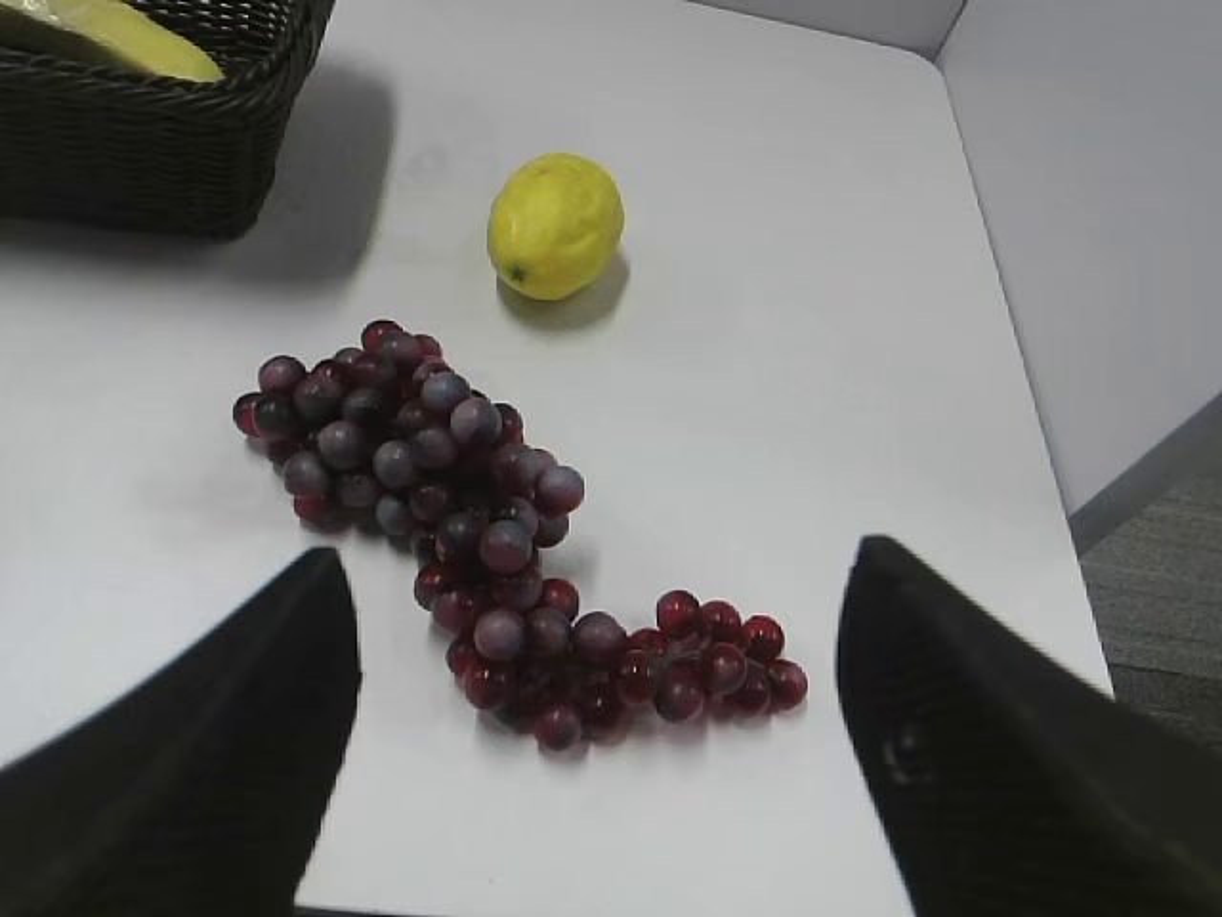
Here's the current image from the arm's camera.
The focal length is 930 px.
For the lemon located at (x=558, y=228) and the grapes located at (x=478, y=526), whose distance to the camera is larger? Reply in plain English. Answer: Depth comparison of the lemon located at (x=558, y=228) and the grapes located at (x=478, y=526): the farther is the lemon.
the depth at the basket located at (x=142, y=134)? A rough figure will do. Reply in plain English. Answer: Along the camera's viewing axis, the basket located at (x=142, y=134) is 36 cm out.
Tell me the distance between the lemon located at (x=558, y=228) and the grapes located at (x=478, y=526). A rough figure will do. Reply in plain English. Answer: The Euclidean distance from the lemon located at (x=558, y=228) to the grapes located at (x=478, y=526) measures 15 cm.
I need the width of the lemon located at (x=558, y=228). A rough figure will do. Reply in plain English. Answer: The true width of the lemon located at (x=558, y=228) is 6 cm.
